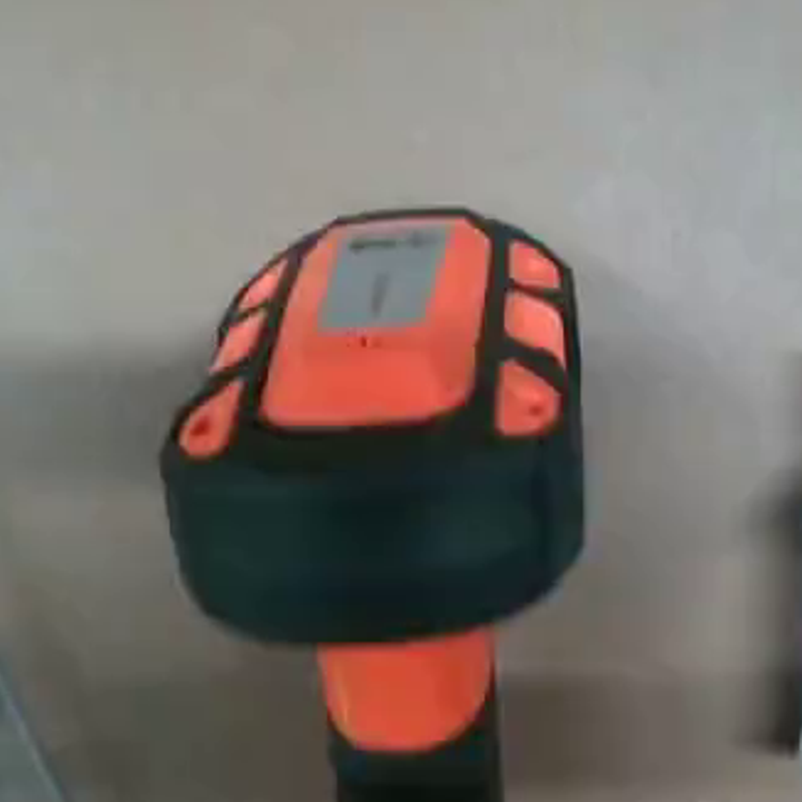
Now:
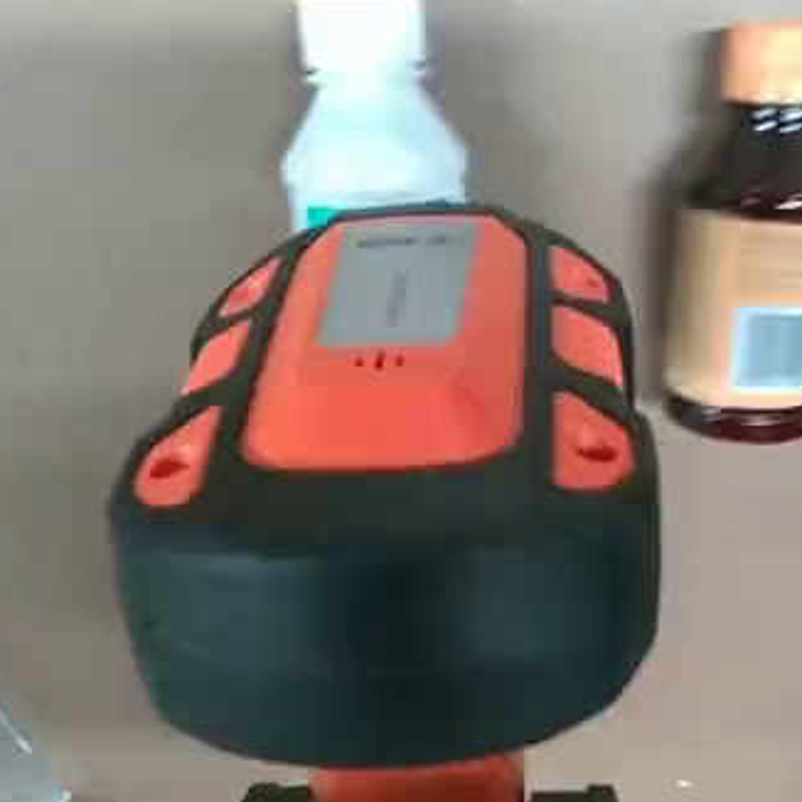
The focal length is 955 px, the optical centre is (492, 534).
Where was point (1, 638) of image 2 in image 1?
out of view
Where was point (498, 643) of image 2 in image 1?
moved
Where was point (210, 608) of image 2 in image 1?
on the gripper
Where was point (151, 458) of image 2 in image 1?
on the gripper
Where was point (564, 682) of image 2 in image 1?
on the gripper
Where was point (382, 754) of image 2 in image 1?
on the gripper
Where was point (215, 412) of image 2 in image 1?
on the gripper
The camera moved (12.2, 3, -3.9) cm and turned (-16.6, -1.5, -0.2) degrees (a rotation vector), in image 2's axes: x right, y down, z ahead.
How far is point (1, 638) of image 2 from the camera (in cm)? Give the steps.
In image 1: out of view, so can't triangulate
Depth by eye ≈ 34.7 cm
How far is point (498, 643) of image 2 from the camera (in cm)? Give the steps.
In image 1: it moved, so can't triangulate
Depth by eye ≈ 8.5 cm
